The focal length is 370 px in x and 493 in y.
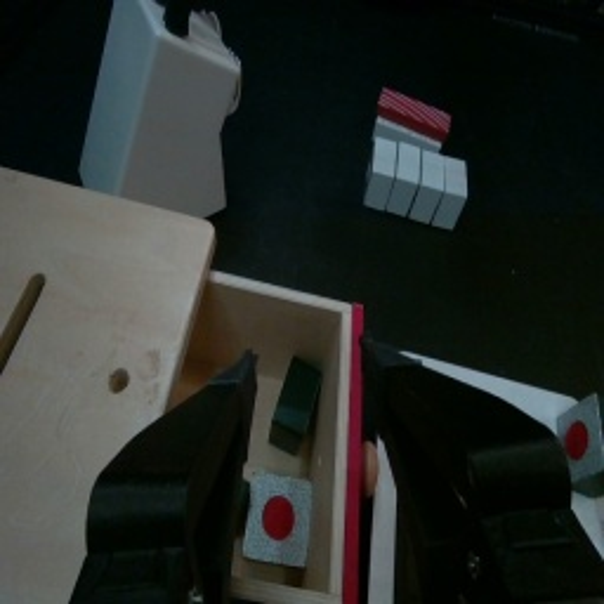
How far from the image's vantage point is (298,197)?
1.097ft

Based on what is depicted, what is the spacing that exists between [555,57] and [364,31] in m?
0.254

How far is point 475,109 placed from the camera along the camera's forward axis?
41.4cm

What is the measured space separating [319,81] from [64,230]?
304mm

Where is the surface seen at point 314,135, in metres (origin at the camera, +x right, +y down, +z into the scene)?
(0.012, -0.126, 0.368)

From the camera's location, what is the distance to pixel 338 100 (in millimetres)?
394

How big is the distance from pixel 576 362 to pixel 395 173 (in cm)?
18.7

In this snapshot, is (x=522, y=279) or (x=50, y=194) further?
(x=522, y=279)

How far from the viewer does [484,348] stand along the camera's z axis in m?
0.292

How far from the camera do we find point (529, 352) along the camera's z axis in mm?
294

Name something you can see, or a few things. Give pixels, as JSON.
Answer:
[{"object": "wooden box", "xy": [104, 296]}]

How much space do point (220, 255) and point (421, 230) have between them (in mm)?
179

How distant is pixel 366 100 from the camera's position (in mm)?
399

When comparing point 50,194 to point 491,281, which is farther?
point 491,281

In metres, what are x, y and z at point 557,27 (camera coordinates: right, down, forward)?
(0.368, -0.301, 0.530)

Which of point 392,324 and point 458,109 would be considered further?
point 458,109

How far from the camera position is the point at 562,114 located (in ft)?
1.408

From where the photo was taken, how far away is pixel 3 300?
163 millimetres
